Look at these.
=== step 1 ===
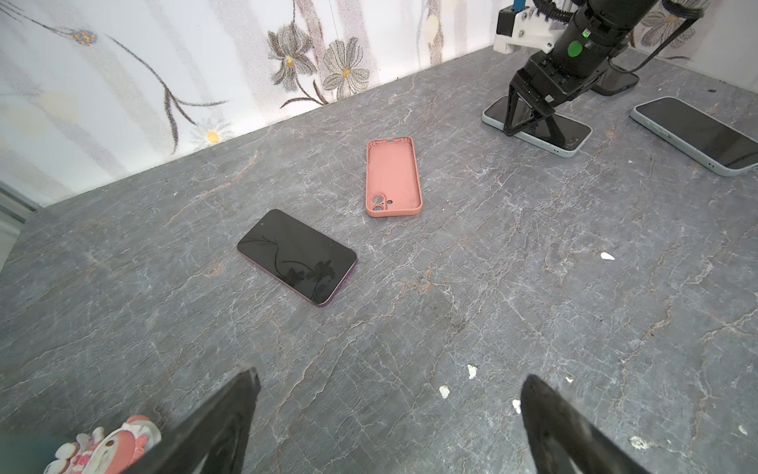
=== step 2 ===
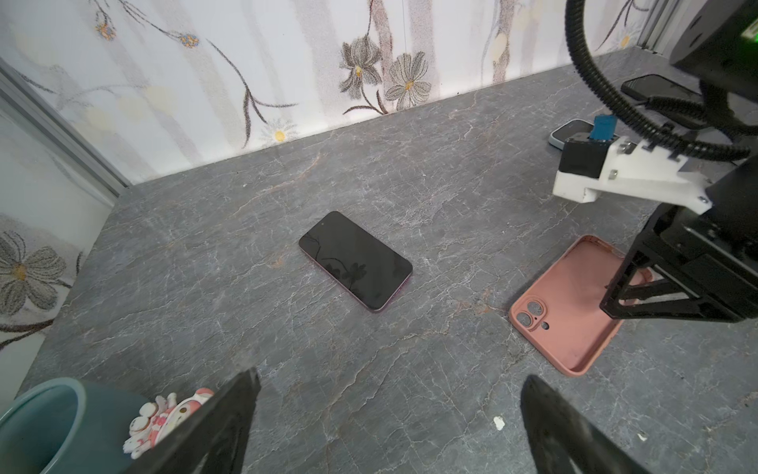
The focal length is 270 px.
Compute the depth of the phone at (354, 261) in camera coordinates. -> 32.2 cm
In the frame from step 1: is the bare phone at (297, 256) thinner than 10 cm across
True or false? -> true
